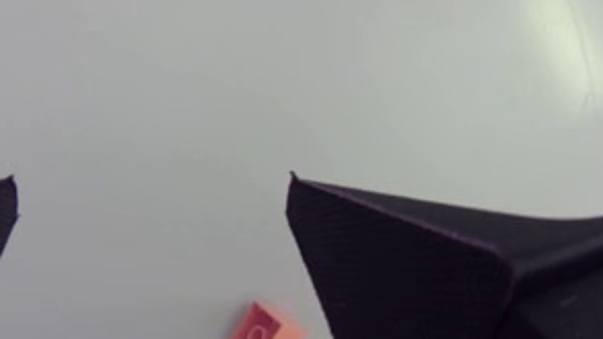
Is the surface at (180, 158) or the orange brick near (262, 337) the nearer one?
The orange brick near (262, 337) is closer.
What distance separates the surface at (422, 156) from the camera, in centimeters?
Looks like 26.8 cm.
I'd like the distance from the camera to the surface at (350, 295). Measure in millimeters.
Roughly 91 mm from the viewpoint.
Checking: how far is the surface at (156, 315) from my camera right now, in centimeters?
Maybe 25.1 cm.
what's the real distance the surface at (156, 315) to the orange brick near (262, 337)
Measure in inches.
Around 2.7 in, point to point.
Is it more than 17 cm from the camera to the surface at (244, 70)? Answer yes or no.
yes
